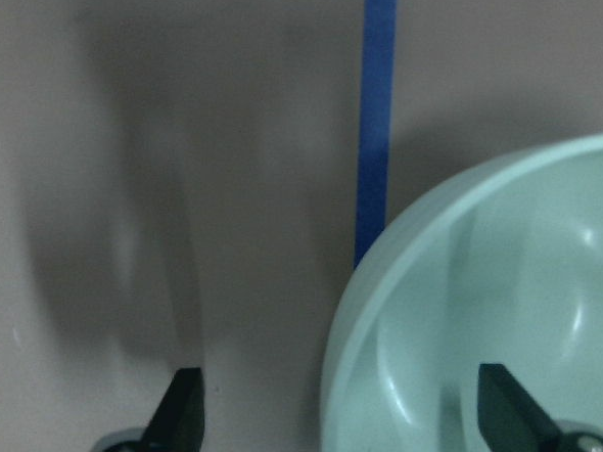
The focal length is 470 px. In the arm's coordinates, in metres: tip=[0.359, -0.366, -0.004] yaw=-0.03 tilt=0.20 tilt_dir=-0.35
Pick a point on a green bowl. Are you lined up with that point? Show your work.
Green bowl: pixel (501, 268)
Going straight down, the gripper lands at: (338, 378)
Offset right in the picture ≈ 0.055 m
Offset up in the picture ≈ 0.036 m
Picture right, in the arm's axes = (cos(yaw), sin(yaw)) = (cos(-0.03), sin(-0.03)) = (1.000, -0.030)
Picture up, in the arm's axes = (-sin(yaw), cos(yaw)) = (0.030, 1.000)
Move = offset right × picture right + offset up × picture up = 0.055 × (1.000, -0.030) + 0.036 × (0.030, 1.000) = (0.056, 0.034) m
New position = tip + move = (0.359, -0.366) + (0.056, 0.034) = (0.415, -0.332) m
Distance to move = √(0.056² + 0.034²) = 0.066 m
Lined up (within 0.02 m)? 0.066 ≥ 0.02, so no
